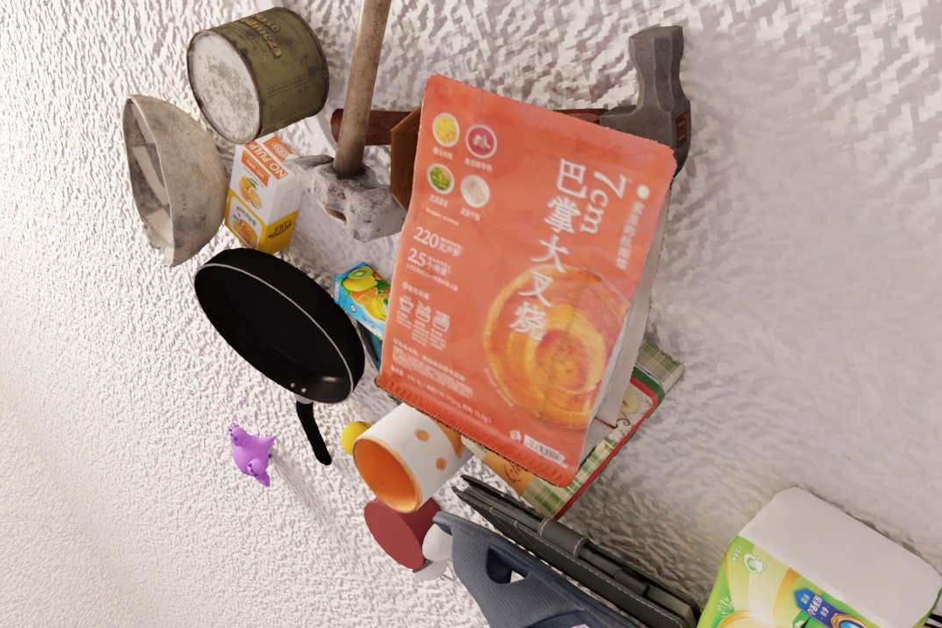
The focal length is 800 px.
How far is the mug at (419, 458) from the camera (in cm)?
73.6
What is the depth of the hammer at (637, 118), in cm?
55.6
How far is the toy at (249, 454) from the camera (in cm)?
112.0
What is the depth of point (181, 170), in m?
0.789
